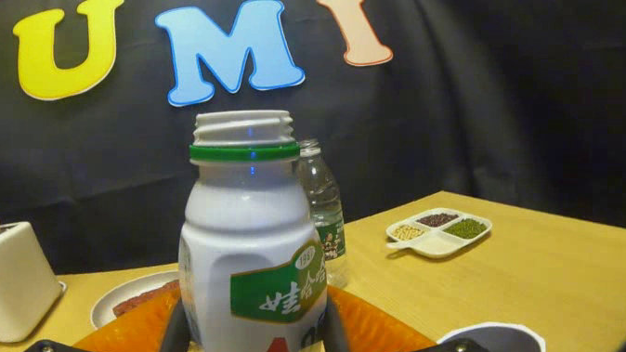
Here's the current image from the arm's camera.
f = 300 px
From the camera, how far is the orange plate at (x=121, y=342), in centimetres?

7.3 cm

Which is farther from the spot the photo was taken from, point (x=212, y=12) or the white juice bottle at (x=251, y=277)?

point (x=212, y=12)

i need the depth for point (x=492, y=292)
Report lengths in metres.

0.284 m

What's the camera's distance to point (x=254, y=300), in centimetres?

9.0 cm

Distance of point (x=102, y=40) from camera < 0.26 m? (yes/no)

no

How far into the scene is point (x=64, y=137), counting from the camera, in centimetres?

49.0 cm

